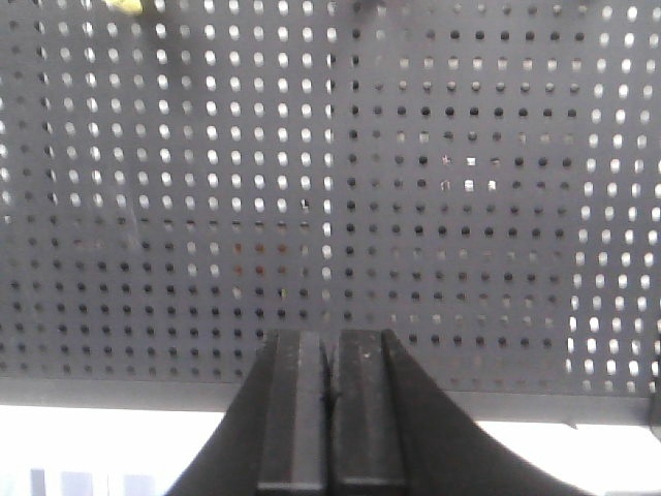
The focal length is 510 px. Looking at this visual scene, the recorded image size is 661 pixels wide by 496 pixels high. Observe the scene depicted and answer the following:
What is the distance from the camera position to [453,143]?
13.38 inches

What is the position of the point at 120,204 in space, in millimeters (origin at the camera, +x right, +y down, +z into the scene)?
(-144, -19, 353)

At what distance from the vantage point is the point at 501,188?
0.345 m

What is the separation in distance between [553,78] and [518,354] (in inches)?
7.54

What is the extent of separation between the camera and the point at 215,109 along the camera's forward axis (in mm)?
340

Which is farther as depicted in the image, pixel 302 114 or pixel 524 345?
pixel 524 345

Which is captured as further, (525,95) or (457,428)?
(525,95)

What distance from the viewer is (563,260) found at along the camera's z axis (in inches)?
13.90

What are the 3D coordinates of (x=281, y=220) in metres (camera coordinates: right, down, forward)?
(-0.033, -0.008, 0.352)

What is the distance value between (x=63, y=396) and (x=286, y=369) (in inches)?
14.32

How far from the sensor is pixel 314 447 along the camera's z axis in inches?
2.86

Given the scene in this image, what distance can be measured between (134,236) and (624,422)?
1.242ft

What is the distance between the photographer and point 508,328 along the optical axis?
36.4 cm

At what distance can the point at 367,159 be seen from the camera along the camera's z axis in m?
0.343

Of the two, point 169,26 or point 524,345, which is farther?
point 524,345

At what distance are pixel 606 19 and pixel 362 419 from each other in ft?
1.113

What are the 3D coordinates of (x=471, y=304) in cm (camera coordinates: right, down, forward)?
(10.0, 5.1, 36.1)

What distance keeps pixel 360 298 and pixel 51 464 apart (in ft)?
0.798

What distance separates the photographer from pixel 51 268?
36.5 cm

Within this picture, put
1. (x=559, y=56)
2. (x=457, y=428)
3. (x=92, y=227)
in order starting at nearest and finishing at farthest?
(x=457, y=428), (x=559, y=56), (x=92, y=227)

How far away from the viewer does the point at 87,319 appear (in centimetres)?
37.2

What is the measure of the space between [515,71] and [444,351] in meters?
0.197

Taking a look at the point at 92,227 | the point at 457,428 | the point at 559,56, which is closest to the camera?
the point at 457,428
